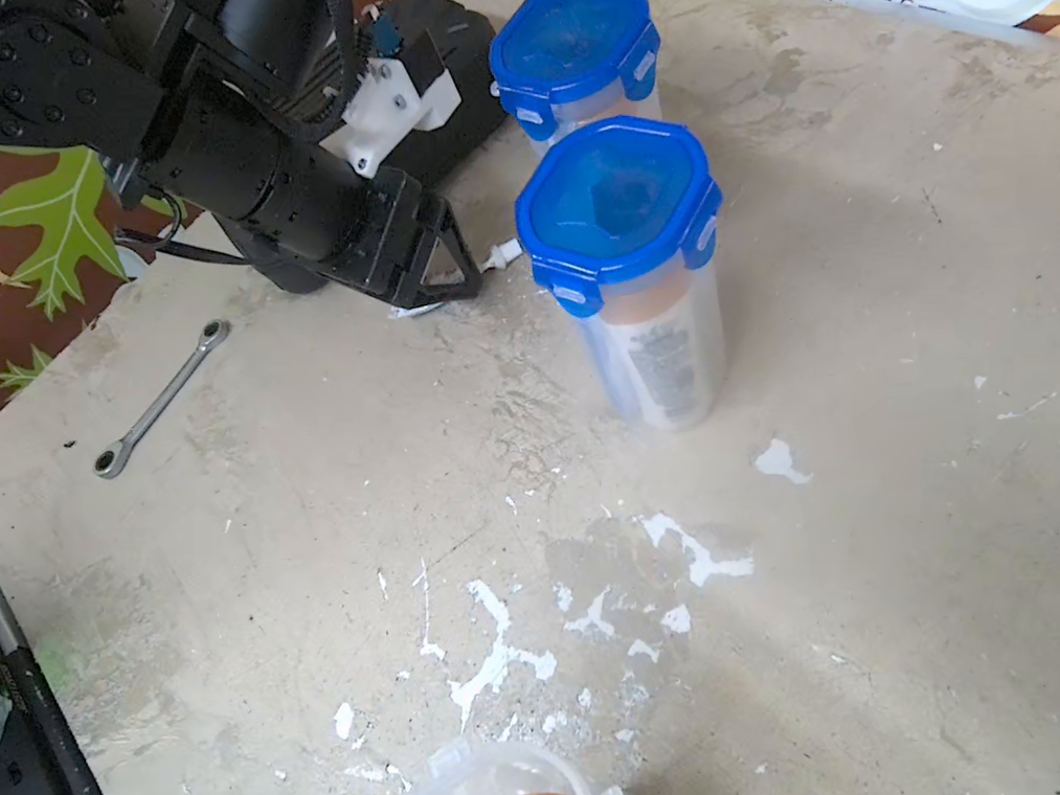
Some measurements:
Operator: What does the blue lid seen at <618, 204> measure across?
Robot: Something like 8.3 cm.
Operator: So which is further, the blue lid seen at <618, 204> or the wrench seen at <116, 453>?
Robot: That's the wrench.
